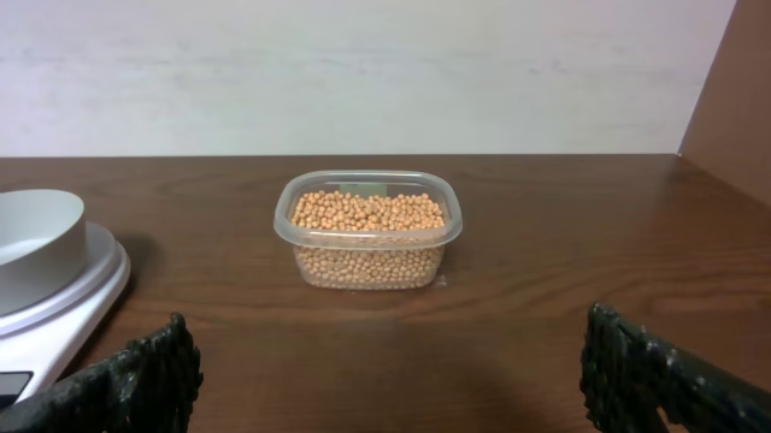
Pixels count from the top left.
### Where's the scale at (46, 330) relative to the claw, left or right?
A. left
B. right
A.

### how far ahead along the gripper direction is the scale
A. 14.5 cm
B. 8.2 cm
A.

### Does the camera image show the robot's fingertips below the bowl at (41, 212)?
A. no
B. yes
B.

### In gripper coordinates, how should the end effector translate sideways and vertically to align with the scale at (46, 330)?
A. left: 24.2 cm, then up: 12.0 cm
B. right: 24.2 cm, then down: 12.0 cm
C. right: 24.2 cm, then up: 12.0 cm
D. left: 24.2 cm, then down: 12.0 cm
D.

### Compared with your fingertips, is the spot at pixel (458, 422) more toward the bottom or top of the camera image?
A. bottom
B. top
A.

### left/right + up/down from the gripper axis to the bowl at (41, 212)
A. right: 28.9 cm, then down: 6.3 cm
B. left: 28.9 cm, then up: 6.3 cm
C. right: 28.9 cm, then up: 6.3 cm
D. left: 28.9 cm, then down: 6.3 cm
D.

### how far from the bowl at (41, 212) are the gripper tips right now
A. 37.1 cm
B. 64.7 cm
A.

